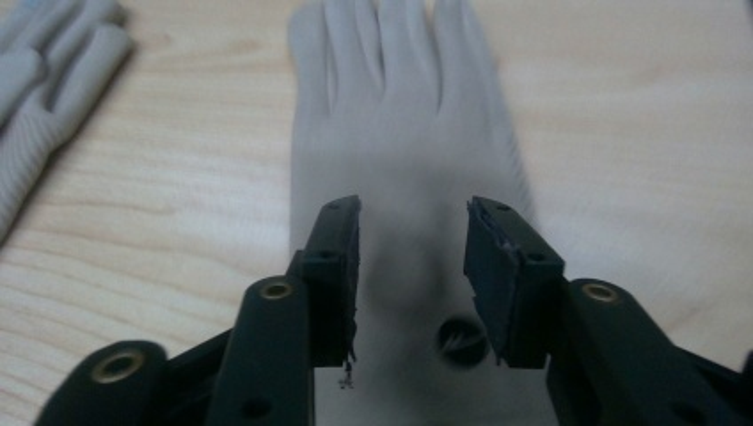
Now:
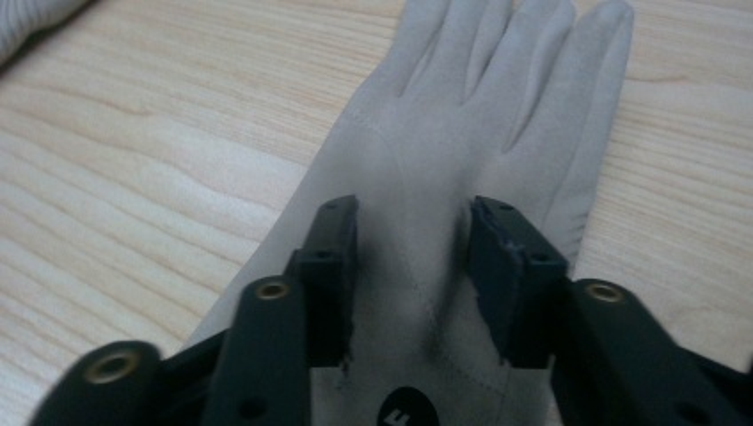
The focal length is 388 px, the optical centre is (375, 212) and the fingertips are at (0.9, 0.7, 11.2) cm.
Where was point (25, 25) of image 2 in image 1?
[44, 149]
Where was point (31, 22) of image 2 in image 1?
[47, 144]
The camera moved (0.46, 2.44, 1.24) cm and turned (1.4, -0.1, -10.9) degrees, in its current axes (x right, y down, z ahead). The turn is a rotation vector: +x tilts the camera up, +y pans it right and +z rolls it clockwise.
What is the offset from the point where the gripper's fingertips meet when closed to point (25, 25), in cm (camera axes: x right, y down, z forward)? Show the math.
Same point in image 1: (44, 149)
Lens distortion: small
Without the rotation = (44, 149) rotated by (-1.4, 0.1, 10.9) degrees = (64, 98)
Shift in y = 98 - 25 = 73 px
Pixels from centre = 98 - 212 = -114 px
Depth = (focal length * move down - pixels from centre * move ahead) / shift = (388 * 2.44 - (-114) * 1.24) / 73 = (946.72 - (-141.36)) / 73 = 1088.08 / 73 = 14.9 cm
Right of the camera ≈ -13.6 cm
Down from the camera ≈ -7.2 cm
Offset = (right, down, depth) - fingertips = (-13.6, -7.2, 14.9) - (0.9, 0.7, 11.2) = (-14.5, -7.9, 3.7) cm
Between the fingers? no
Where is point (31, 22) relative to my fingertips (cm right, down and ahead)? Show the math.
Same point in image 1: (47, 144)
Lens distortion: small
Without the rotation = (47, 144) rotated by (-1.4, 0.1, 10.9) degrees = (68, 94)
Shift in y = 94 - 22 = 72 px
Pixels from centre = 94 - 212 = -118 px
Depth = (focal length * move down - pixels from centre * move ahead) / shift = (388 * 2.44 - (-118) * 1.24) / 72 = (946.72 - (-146.32)) / 72 = 1093.04 / 72 = 15.2 cm
Right of the camera ≈ -13.6 cm
Down from the camera ≈ -7.5 cm
Offset = (right, down, depth) - fingertips = (-13.6, -7.5, 15.2) - (0.9, 0.7, 11.2) = (-14.5, -8.2, 4.0) cm
Between the fingers? no
